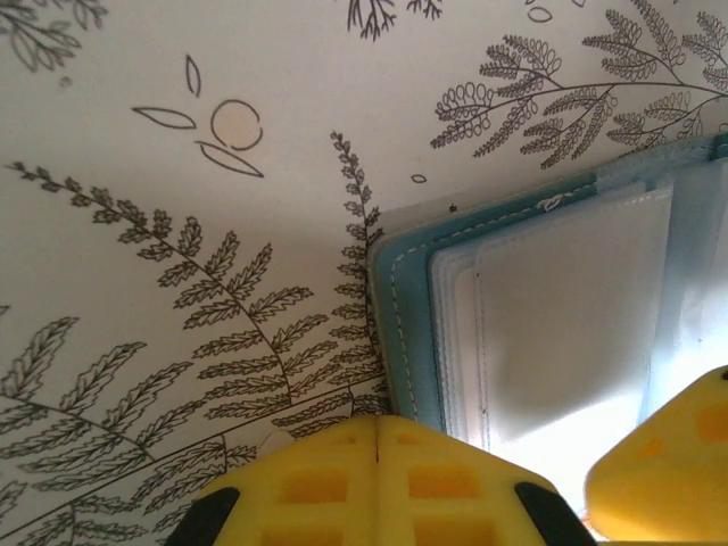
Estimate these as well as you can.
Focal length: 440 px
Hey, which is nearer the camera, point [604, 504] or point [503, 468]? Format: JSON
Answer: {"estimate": "point [503, 468]"}
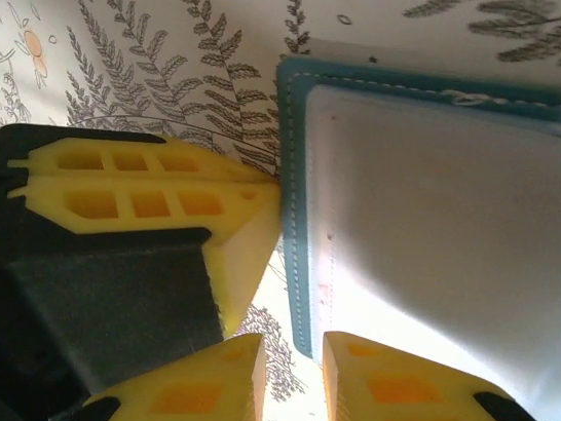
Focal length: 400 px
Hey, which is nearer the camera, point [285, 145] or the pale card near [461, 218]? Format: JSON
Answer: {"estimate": "pale card near [461, 218]"}
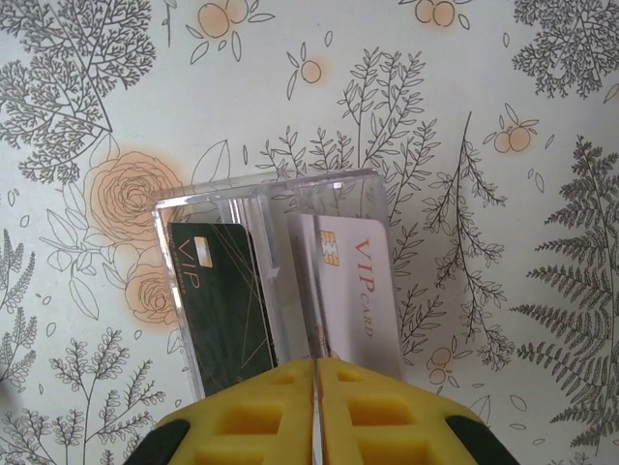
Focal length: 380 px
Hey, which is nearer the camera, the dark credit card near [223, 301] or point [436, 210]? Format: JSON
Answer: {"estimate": "dark credit card near [223, 301]"}
